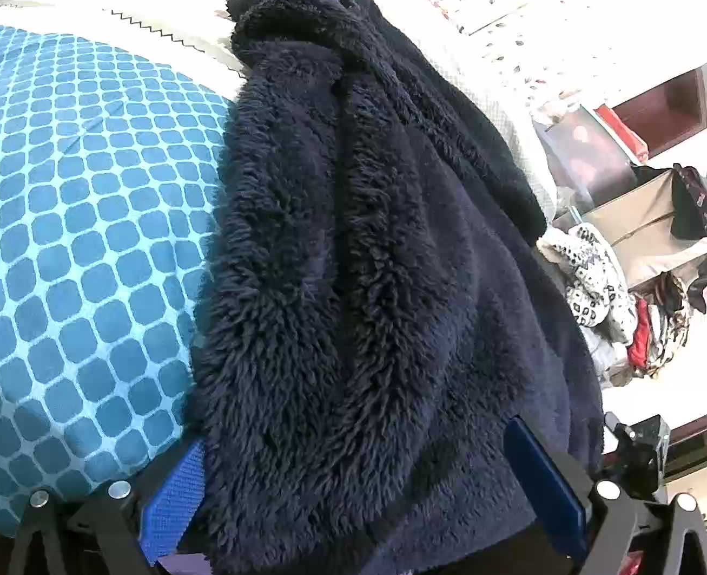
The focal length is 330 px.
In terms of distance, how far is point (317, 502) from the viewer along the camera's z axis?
8.7cm

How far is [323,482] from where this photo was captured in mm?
90

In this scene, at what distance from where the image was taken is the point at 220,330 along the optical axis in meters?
0.10

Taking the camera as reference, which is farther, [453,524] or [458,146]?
[458,146]

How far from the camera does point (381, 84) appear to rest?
228 mm

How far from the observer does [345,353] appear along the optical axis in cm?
11.4

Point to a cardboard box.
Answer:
[648,224]

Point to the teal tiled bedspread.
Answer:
[53,240]

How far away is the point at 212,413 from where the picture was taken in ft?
0.28

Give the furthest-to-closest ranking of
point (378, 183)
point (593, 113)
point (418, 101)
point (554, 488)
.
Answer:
point (593, 113), point (418, 101), point (378, 183), point (554, 488)

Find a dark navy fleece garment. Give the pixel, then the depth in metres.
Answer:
(361, 261), 0.130 metres

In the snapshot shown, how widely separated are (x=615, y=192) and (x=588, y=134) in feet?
1.08

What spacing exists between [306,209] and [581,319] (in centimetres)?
64.7

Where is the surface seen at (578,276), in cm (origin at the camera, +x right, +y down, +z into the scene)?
(44.8, -3.5, 55.4)

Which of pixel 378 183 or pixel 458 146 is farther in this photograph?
pixel 458 146

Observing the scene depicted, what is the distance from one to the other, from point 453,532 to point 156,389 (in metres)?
0.13

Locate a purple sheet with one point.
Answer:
(188,564)

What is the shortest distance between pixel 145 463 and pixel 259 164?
12.3 centimetres

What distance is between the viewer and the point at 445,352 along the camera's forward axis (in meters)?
0.12

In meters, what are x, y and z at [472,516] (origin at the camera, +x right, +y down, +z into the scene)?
(0.054, 0.101, 0.116)

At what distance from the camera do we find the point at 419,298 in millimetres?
125
